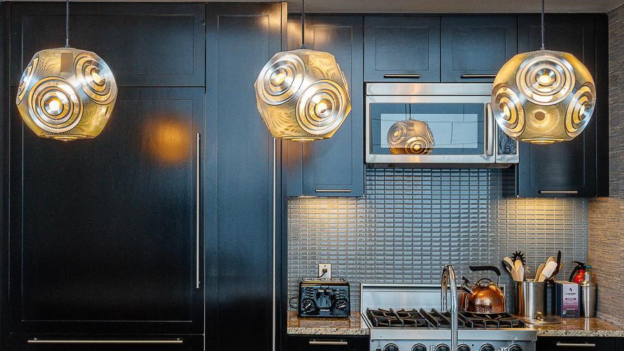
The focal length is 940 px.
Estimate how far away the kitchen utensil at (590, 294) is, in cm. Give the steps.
Endpoints: (589, 270), (589, 318)
Physical size ≈ 24.8 cm
Apparent size = 318 - 270 = 48 px
Distance = focal length * physical size / apparent size = 940 * 24.8 / 48 = 485.7 cm
